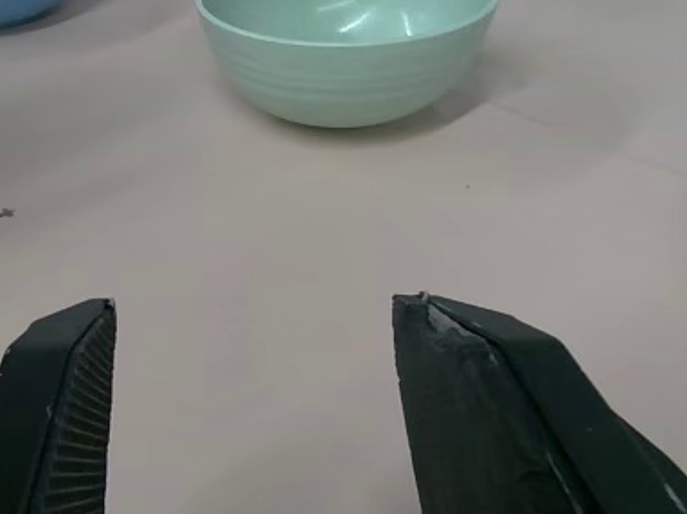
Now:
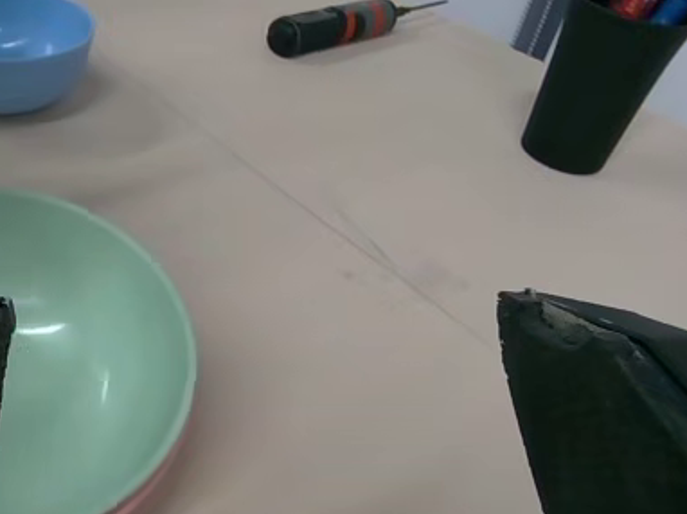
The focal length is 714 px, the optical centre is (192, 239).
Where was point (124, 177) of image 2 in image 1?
[132, 55]
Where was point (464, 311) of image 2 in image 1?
[524, 110]
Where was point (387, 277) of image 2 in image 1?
hidden
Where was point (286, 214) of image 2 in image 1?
hidden
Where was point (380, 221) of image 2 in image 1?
hidden
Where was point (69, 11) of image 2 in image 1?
out of view
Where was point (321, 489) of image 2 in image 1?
[372, 290]
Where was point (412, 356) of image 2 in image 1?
[467, 158]
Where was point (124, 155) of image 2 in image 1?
[131, 38]
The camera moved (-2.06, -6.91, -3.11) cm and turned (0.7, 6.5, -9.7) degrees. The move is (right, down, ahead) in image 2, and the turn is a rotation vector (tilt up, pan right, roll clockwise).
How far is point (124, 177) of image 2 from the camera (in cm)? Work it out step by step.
Match in image 1: (132, 55)
Lens distortion: small
Corrected for the turn = (132, 55) rotated by (-0.7, -6.5, 9.7) degrees = (82, 47)
Disparity in y = 47 − 177 = -130 px
Pixels from centre = 47 − 239 = -192 px
Depth = (focal length × move down − pixels from centre × move ahead) ÷ disparity = (714 × (-6.91) − (-192) × (-3.11)) ÷ (-130) = (-4933.74 − 597.12) ÷ (-130) = -5530.86 ÷ (-130) = 42.5 cm
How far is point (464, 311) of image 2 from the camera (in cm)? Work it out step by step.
Match in image 1: (524, 110)
Lens distortion: small
Corrected for the turn = (524, 110) rotated by (-0.7, -6.5, 9.7) degrees = (445, 173)
Disparity in y = 173 − 311 = -138 px
Pixels from centre = 173 − 239 = -66 px
Depth = (focal length × move down − pixels from centre × move ahead) ÷ disparity = (714 × (-6.91) − (-66) × (-3.11)) ÷ (-138) = (-4933.74 − 205.26) ÷ (-138) = -5139 ÷ (-138) = 37.2 cm
